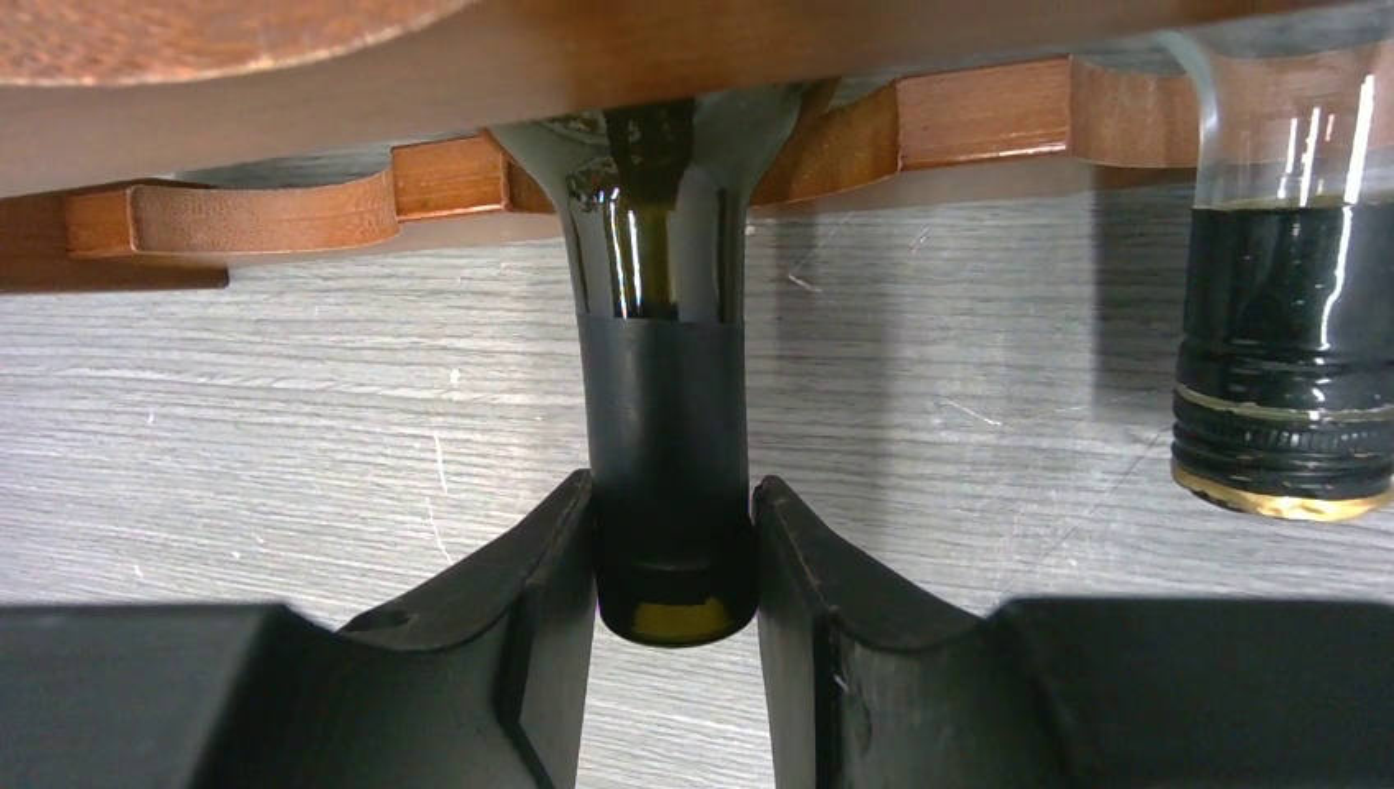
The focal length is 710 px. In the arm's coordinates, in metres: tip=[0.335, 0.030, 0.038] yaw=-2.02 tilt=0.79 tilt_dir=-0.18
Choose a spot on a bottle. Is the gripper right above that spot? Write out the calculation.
Bottle: at (646, 171)
Where the gripper would land: (674, 489)
Offset right in the image ≈ 0.007 m (as if seen from straight overhead; perspective puts the point's pixel left of the landing spot)
Offset up in the image ≈ 0.057 m
Image right, in the arm's axes = (cos(yaw), sin(yaw)) = (cos(-2.02), sin(-2.02)) = (-0.434, -0.901)
Image up, in the arm's axes = (-sin(yaw), cos(yaw)) = (0.901, -0.434)
Move = offset right × image right + offset up × image up = 0.007 × (-0.434, -0.901) + 0.057 × (0.901, -0.434) = (0.048, -0.031) m
Target = tip + move = (0.335, 0.030) + (0.048, -0.031) = (0.383, -0.001) m
Length of the move = √(0.048² + (-0.031)²) = 0.057 m
Lined up (within 0.02 m)? 0.057 ≥ 0.02, so no
